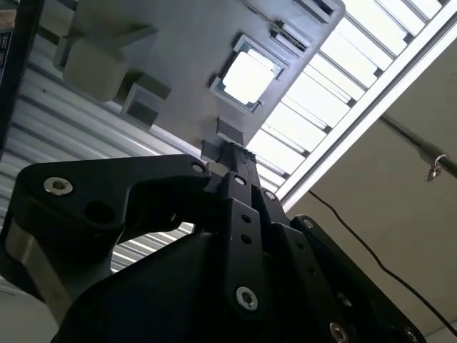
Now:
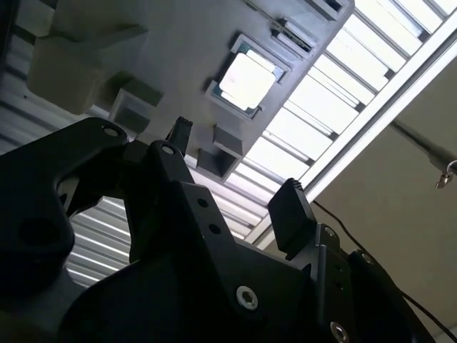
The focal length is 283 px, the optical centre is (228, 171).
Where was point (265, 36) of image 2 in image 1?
[265, 37]
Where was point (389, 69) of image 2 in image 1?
[378, 68]
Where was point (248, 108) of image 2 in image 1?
[249, 102]
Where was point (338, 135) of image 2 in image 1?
[332, 128]
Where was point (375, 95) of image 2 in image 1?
[365, 91]
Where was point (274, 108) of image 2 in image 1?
[272, 102]
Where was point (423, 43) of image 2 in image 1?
[407, 44]
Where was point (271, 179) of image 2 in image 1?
[269, 169]
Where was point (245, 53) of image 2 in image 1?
[246, 52]
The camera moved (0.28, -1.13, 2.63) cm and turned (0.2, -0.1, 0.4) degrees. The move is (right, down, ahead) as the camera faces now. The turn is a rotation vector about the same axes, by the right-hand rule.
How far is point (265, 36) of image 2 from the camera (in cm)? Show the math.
In image 1: (265, 37)
Lens distortion: small
With the camera's turn undone = (265, 37) rotated by (-0.2, 0.1, -0.4) degrees = (265, 38)
Parallax in y = 38 - 36 = 2 px, too small to triangulate
Depth ≈ 25.3 cm
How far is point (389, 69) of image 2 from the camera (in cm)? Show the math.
In image 1: (378, 68)
Lens distortion: small
With the camera's turn undone = (378, 68) rotated by (-0.2, 0.1, -0.4) degrees = (378, 68)
Parallax in x = 378 - 389 = -11 px
Pixels from centre = 378 - 228 = 150 px
Depth = (focal length · move right - pixels from centre · move ahead) / parallax = (283 · 0.28 - 150 · 2.63) / (-11) = (79.24 - 394.5) / (-11) = -315.26 / (-11) = 28.7 cm
